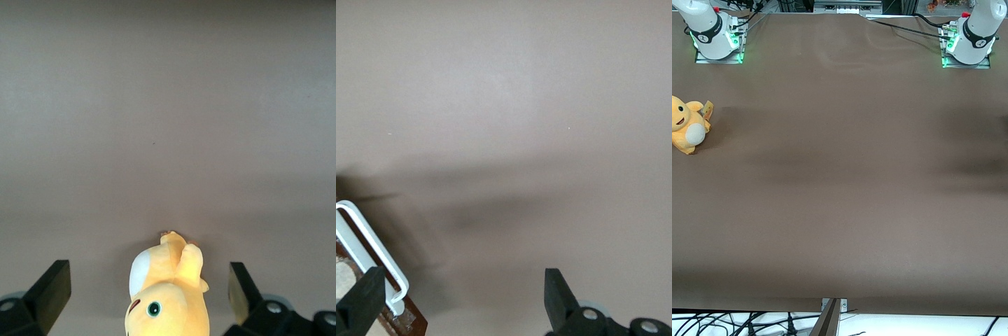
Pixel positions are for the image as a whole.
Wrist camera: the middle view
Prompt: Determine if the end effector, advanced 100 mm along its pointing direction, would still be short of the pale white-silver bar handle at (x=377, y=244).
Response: yes

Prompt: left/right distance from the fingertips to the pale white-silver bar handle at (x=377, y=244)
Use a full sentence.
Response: The lateral shift required before the jaws line up with the pale white-silver bar handle at (x=377, y=244) is 12.9 cm left.

